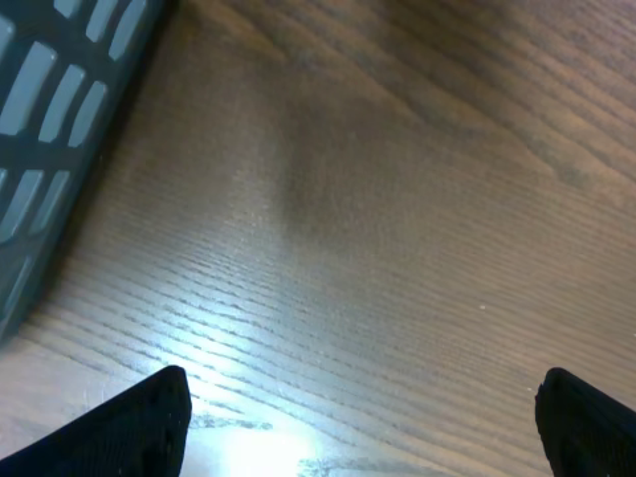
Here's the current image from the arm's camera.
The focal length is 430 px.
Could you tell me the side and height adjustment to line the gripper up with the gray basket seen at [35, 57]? Left: 3.4 inches / up: 2.6 inches
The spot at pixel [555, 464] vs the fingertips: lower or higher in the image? Lower
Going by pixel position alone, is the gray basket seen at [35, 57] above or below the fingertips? Above
